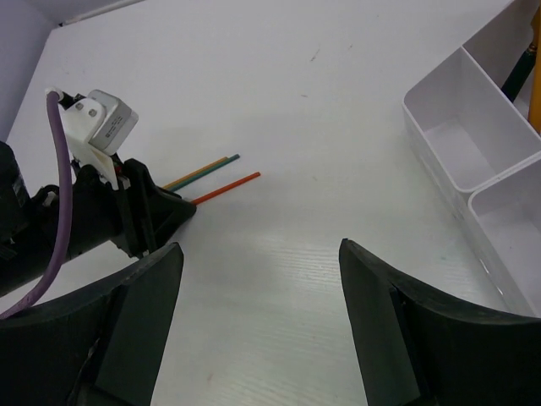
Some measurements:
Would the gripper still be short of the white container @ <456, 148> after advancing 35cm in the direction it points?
no
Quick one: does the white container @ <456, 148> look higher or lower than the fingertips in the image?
higher
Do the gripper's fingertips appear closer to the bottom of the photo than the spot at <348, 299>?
no
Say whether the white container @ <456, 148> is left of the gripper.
no
